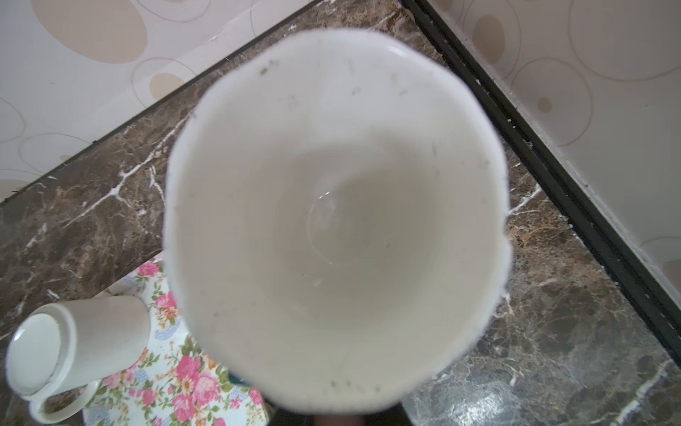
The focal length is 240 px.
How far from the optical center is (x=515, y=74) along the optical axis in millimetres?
308

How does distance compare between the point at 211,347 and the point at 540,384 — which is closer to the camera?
the point at 211,347

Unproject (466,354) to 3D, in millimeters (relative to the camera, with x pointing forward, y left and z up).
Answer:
(235, -125, -133)

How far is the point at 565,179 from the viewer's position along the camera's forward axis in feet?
0.96

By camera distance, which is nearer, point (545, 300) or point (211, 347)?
point (211, 347)

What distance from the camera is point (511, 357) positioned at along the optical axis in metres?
0.23

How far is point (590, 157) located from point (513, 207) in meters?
0.11

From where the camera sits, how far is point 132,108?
40.9cm

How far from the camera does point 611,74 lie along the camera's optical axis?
21.8 cm

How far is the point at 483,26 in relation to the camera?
31.6 cm

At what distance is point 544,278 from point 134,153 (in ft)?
1.85

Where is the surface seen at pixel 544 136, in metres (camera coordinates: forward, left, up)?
(0.308, -0.264, 0.089)

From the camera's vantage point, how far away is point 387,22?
0.34 m

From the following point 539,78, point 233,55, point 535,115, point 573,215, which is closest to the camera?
point 573,215

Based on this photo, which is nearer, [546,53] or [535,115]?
[546,53]

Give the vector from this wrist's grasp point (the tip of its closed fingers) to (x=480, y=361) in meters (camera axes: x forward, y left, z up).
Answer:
(0.138, -0.137, -0.087)

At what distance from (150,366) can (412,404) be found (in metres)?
0.31

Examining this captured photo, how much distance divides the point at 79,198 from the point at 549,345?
0.64 metres

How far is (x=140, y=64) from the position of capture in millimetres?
365

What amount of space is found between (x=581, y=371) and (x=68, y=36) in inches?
26.49

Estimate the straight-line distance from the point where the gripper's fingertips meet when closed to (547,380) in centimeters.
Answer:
24.8

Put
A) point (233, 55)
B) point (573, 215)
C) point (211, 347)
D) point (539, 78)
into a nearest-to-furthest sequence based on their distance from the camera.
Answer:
point (211, 347), point (573, 215), point (539, 78), point (233, 55)

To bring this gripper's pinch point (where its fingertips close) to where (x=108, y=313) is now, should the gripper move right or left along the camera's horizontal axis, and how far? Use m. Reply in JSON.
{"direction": "left", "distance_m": 0.259}

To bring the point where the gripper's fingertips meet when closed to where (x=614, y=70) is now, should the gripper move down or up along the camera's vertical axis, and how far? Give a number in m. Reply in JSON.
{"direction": "up", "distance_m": 0.168}

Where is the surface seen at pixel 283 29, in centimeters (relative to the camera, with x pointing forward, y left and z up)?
(37.0, 8.9, 26.2)

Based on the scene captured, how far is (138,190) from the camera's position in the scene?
14.04 inches

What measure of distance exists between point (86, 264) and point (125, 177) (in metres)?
0.13
